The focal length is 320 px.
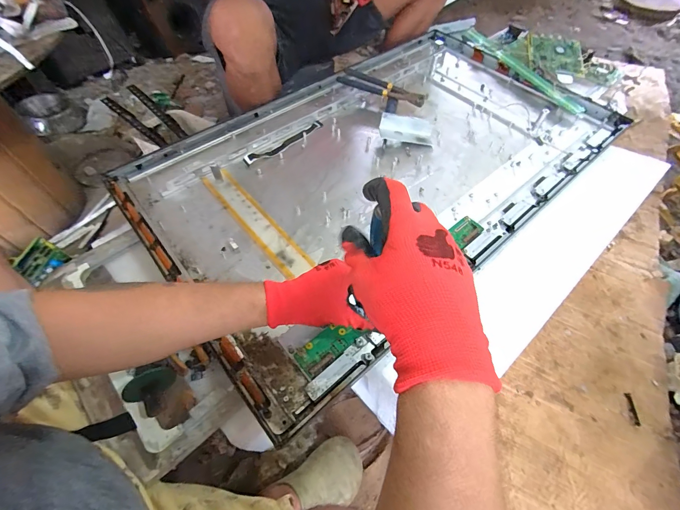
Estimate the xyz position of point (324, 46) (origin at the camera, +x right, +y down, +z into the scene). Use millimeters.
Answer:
(-48, -647, 990)

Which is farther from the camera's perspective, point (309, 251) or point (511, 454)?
point (511, 454)

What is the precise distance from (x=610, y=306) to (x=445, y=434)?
3.186 feet

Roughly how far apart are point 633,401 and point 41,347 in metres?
1.066

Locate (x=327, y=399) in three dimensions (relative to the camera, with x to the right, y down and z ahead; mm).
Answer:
(-16, 186, 412)

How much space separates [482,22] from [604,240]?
1682 millimetres

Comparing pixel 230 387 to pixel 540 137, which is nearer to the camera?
pixel 230 387

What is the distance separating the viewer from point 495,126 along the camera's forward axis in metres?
0.761

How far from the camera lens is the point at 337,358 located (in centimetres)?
45.0

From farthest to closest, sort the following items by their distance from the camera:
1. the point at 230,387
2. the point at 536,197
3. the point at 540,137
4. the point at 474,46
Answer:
the point at 474,46
the point at 540,137
the point at 536,197
the point at 230,387

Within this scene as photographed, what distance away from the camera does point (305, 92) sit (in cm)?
79.7

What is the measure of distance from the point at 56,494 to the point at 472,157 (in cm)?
80.2

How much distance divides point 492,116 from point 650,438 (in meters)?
0.790

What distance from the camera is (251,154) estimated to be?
0.672 m

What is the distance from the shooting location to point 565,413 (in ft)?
2.338

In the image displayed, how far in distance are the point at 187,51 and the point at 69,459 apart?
1.898 meters

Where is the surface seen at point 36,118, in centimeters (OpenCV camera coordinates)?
(-107.7, -48.4, 113.1)

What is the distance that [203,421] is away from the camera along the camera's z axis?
43.7 centimetres

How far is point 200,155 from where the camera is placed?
692mm

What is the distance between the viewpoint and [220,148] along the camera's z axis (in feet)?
2.319

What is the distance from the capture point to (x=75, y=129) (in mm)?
1191

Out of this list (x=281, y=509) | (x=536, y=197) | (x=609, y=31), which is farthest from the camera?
(x=609, y=31)

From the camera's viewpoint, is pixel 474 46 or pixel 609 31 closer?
pixel 474 46
